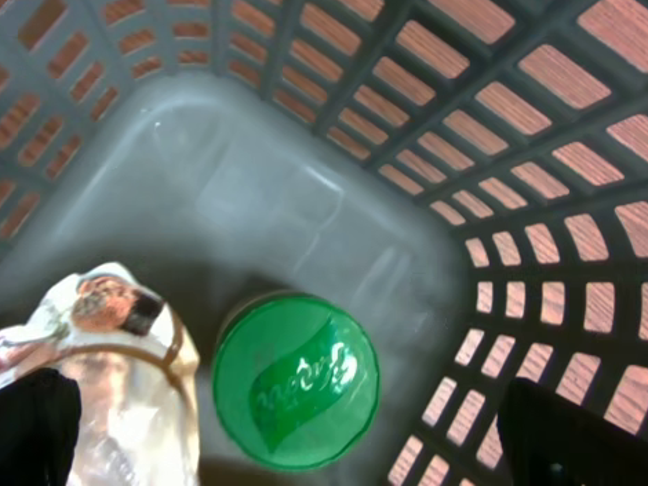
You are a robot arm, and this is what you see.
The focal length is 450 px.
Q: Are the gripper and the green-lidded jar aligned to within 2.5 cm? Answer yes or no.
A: No.
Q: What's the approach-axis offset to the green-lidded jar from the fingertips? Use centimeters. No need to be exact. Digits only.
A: 6
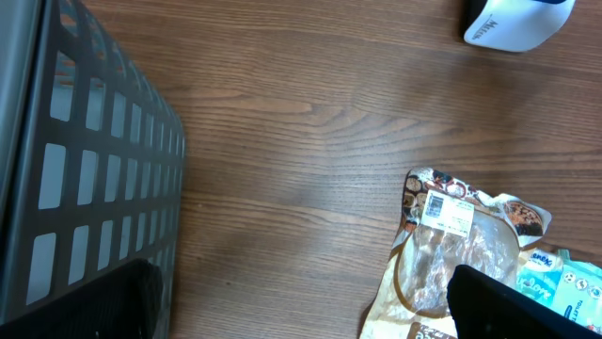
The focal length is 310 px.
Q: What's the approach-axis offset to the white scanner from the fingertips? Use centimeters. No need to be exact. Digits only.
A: 30
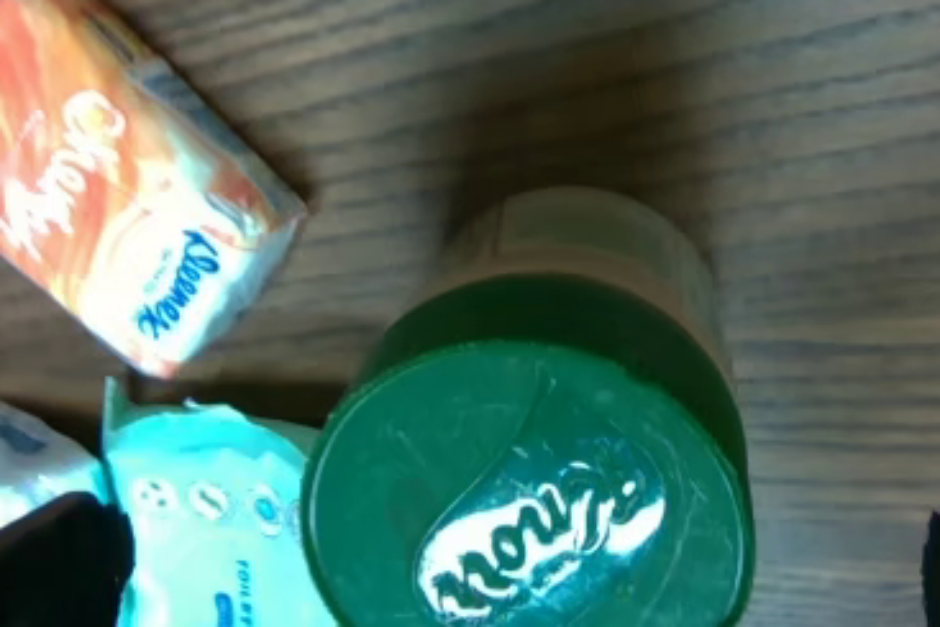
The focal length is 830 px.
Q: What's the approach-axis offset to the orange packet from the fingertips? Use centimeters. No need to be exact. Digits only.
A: 9
